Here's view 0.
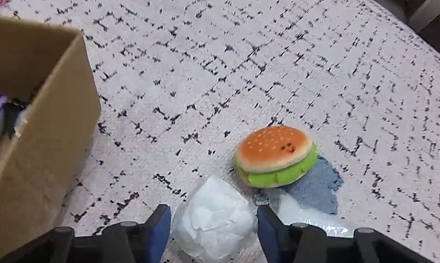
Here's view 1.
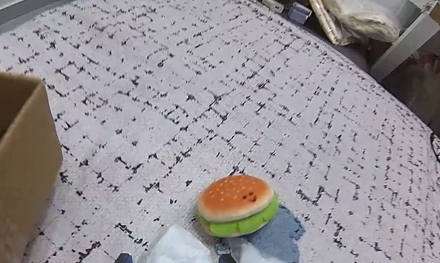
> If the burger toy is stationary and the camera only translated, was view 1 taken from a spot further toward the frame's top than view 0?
Yes
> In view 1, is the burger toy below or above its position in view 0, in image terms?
Below
